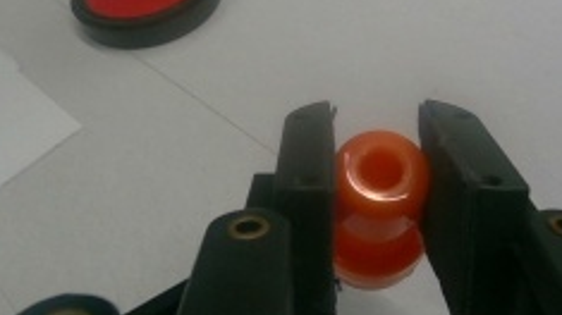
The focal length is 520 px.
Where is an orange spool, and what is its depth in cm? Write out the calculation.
Position in the image: (383, 175)
Edge pixels: (378, 288), (385, 133)
Size in the image = √((385 − 378)² + (288 − 133)²) = 155 px
Physical size ≈ 3.0 cm
Depth = focal length × physical size / size in the image = 520 × 3.0 / 155 = 10.1 cm
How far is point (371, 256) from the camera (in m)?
0.097
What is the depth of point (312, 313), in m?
0.078
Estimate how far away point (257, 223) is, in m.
0.072
